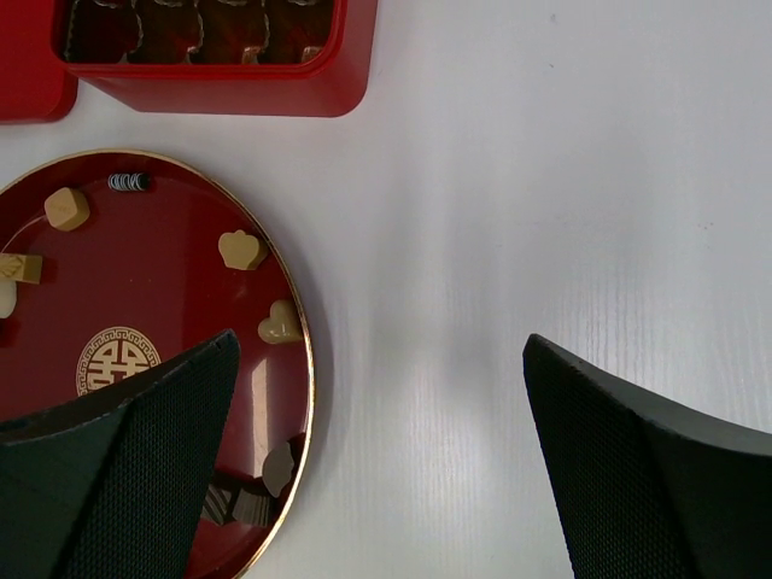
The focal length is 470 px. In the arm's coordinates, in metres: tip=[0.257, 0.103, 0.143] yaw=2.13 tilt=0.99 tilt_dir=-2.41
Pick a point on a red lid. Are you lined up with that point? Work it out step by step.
Red lid: pixel (39, 93)
Spot straight below the gripper: (438, 340)
Error right in the image ≈ -0.292 m
Error up in the image ≈ 0.179 m
Image right, in the arm's axes = (cos(yaw), sin(yaw)) = (cos(2.13), sin(2.13)) = (-0.531, 0.848)
Image up, in the arm's axes = (-sin(yaw), cos(yaw)) = (-0.848, -0.531)
Move = error right · image right + error up · image up = -0.292 · (-0.531, 0.848) + 0.179 · (-0.848, -0.531) = (0.003, -0.343) m
Goal = tip + move = (0.257, 0.103) + (0.003, -0.343) = (0.260, -0.240) m
Distance to move = √(0.003² + (-0.343)²) = 0.343 m
Lined up (within 0.02 m)? 0.343 ≥ 0.02, so no
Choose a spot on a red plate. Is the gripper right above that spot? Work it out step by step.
Red plate: pixel (142, 268)
Spot straight below the gripper: (438, 340)
Error right in the image ≈ -0.200 m
Error up in the image ≈ 0.048 m
Image right, in the arm's axes = (cos(yaw), sin(yaw)) = (cos(2.13), sin(2.13)) = (-0.531, 0.848)
Image up, in the arm's axes = (-sin(yaw), cos(yaw)) = (-0.848, -0.531)
Move = error right · image right + error up · image up = -0.200 · (-0.531, 0.848) + 0.048 · (-0.848, -0.531) = (0.065, -0.195) m
Goal = tip + move = (0.257, 0.103) + (0.065, -0.195) = (0.322, -0.092) m
Distance to move = √(0.065² + (-0.195)²) = 0.206 m
Lined up (within 0.02 m)? 0.206 ≥ 0.02, so no
